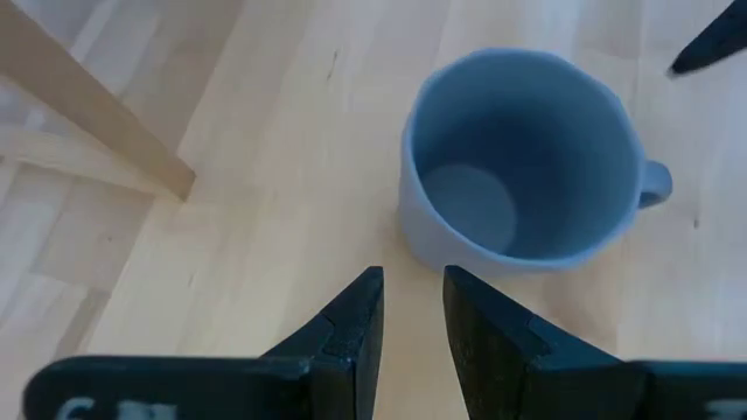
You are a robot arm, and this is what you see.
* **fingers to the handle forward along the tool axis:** 62 mm
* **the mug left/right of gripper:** Right
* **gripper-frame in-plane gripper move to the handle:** 111 mm to the right, 15 mm up
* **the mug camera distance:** 210 mm
